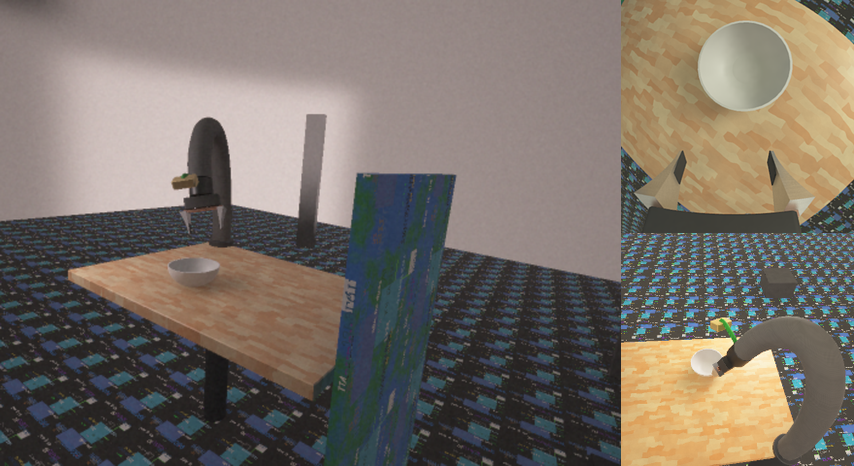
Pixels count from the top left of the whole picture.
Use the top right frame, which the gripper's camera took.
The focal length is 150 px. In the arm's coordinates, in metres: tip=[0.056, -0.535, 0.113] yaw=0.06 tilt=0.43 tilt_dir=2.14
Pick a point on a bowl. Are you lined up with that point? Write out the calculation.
Bowl: pixel (745, 66)
Going straight down, the gripper lands at: (745, 130)
Error right in the picture ≈ 0.000 m
Error up in the picture ≈ 0.106 m
Picture right, in the arm's axes = (cos(yaw), sin(yaw)) = (cos(0.06), sin(0.06)) = (0.998, 0.060)
Picture up, in the arm's axes = (-sin(yaw), cos(yaw)) = (-0.060, 0.998)
Move = error right * picture right + error up * picture up = 0.000 * (0.998, 0.060) + 0.106 * (-0.060, 0.998) = (-0.006, 0.106) m
New position = tip + move = (0.056, -0.535) + (-0.006, 0.106) = (0.050, -0.429) m
Length of the move = sqrt((-0.006)^2 + 0.106^2) = 0.106 m
Lined up (within 0.02 m)? 0.106 >= 0.02, so no
